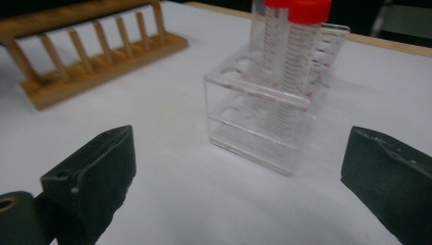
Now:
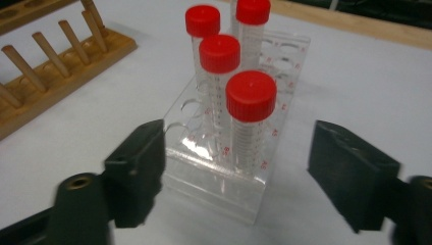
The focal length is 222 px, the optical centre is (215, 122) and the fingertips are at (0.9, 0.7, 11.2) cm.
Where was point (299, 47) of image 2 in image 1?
[338, 35]
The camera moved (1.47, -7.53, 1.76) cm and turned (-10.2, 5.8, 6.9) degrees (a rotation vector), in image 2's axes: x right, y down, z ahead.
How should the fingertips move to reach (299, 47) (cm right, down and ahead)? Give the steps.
Match in image 1: (338, 35)
Lens distortion: small
Corrected for the turn = (338, 35) rotated by (10.2, -5.8, -6.9) degrees = (306, -23)
Parallax in y = -23 − 47 = -70 px
Pixels from centre = -23 − 122 = -145 px
Depth = (focal length × move down − pixels from centre × move ahead) ÷ parallax = (222 × (-7.53) − (-145) × 1.76) ÷ (-70) = (-1671.66 − (-255.2)) ÷ (-70) = -1416.46 ÷ (-70) = 20.2 cm
Right of the camera = (x − centre x) × depth ÷ focal length = (299 − 215) × 20.2 ÷ 222 = 7.6 cm
Down from the camera = (y − centre y) × depth ÷ focal length = (47 − 122) × 20.2 ÷ 222 = -6.8 cm
Offset = (right, down, depth) − fingertips = (7.6, -6.8, 20.2) − (0.9, 0.7, 11.2) = (6.7, -7.5, 9.0) cm
Between the fingers? no
